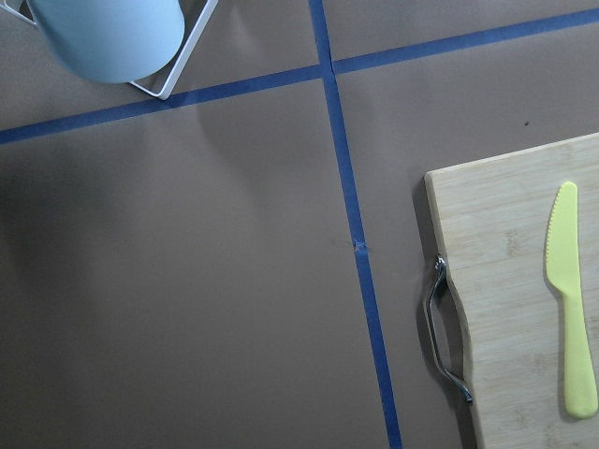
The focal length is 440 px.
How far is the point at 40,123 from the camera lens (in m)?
0.331

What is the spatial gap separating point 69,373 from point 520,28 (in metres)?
0.433

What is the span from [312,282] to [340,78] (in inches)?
6.10

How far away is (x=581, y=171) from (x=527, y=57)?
0.299 feet

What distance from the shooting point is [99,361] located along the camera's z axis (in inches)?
13.57

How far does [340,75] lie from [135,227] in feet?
0.634

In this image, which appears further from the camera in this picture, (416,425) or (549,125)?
(416,425)

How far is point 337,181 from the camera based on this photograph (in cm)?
32.8

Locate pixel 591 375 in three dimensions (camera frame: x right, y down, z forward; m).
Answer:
(0.214, 0.109, 0.317)

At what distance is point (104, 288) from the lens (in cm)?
34.0

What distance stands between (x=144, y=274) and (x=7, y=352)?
0.129m

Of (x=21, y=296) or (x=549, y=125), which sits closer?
(x=549, y=125)

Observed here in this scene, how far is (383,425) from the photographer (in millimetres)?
343

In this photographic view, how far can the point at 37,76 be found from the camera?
0.328 metres

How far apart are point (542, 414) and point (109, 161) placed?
378mm

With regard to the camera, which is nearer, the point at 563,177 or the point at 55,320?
the point at 563,177

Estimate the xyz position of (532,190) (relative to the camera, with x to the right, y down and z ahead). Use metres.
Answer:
(0.165, -0.026, 0.309)

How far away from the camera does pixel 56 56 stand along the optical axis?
0.226 m

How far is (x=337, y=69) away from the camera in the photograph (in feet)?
1.054

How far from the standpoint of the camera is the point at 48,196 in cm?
33.5

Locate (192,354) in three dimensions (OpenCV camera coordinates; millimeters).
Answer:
(-85, 101, 342)
